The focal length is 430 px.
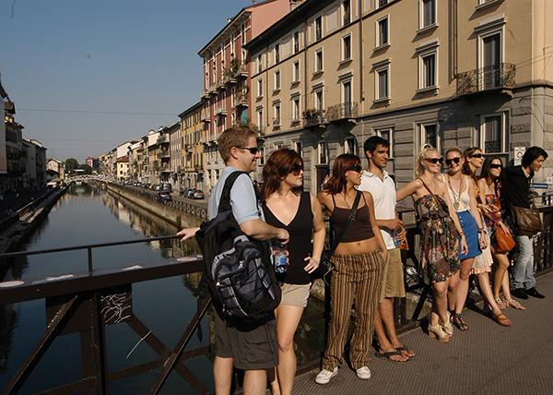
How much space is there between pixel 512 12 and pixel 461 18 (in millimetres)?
2337

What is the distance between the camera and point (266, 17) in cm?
3862

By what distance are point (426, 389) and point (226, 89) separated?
44.7m

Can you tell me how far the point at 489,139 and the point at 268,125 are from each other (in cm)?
2133

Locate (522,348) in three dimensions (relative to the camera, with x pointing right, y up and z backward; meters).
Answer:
(2.13, -1.31, -3.71)

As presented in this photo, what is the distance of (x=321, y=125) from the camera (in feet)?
90.7

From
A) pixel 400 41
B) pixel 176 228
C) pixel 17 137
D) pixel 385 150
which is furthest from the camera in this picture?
pixel 17 137

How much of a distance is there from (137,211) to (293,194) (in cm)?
5944

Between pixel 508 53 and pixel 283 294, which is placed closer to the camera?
pixel 283 294

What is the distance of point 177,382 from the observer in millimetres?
11711

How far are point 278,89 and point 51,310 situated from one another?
33.2 m

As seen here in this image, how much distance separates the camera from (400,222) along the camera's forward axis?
364 centimetres

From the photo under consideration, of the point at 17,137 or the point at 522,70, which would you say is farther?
the point at 17,137

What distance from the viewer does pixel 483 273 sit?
4.43 meters

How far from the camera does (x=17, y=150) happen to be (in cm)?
7388

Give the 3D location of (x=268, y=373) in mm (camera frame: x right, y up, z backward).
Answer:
(-52, -1159, -2814)

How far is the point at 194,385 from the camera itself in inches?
112

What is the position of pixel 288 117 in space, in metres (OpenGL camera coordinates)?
(0.89, 6.17, -33.00)

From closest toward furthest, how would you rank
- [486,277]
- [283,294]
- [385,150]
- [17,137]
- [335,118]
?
[283,294], [385,150], [486,277], [335,118], [17,137]

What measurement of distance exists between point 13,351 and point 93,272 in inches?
580

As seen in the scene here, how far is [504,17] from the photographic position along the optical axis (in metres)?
16.2

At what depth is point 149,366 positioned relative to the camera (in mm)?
2729

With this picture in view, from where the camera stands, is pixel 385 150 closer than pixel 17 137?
Yes
